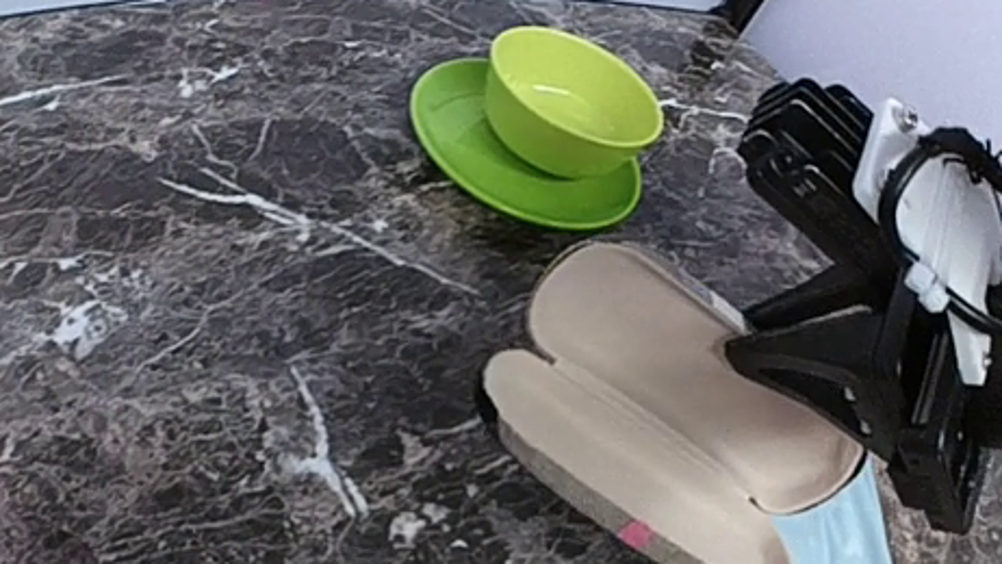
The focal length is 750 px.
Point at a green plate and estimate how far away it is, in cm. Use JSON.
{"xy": [456, 133], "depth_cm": 42.5}
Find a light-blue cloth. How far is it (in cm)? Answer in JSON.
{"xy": [836, 541], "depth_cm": 36.7}
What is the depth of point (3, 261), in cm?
27.1
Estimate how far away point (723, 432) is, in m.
0.27
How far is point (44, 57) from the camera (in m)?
0.35
